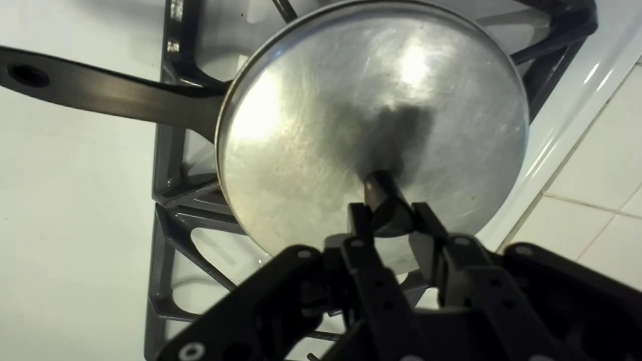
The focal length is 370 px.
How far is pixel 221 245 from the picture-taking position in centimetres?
33.6

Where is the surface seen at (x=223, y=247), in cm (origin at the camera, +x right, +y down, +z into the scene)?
(-9.1, 6.0, 33.7)

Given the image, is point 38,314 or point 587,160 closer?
point 587,160

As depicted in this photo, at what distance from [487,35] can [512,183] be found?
0.249ft

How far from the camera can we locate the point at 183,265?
34.3cm

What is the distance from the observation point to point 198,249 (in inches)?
13.22

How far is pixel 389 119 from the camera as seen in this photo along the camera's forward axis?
0.161 m

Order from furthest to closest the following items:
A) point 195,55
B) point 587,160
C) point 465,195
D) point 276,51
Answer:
point 587,160 > point 195,55 > point 465,195 > point 276,51

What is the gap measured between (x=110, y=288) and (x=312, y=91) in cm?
31.2

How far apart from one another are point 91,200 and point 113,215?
0.065 feet

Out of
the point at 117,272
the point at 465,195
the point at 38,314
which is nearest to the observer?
the point at 465,195

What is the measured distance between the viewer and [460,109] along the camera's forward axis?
0.161m

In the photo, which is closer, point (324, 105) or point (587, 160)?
point (324, 105)

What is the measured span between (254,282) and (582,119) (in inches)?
11.29

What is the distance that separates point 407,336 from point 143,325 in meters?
0.385

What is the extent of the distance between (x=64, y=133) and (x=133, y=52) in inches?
3.28

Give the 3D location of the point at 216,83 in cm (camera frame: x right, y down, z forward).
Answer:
(-6.3, -5.9, 21.9)

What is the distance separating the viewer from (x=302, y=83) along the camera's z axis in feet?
0.496

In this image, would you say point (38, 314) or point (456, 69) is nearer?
point (456, 69)

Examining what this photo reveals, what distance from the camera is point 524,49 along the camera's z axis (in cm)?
22.6

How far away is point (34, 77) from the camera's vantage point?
168 mm

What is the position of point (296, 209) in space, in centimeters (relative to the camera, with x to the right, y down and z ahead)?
(-1.4, 1.3, 18.4)

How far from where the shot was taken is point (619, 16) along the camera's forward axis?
0.239 m
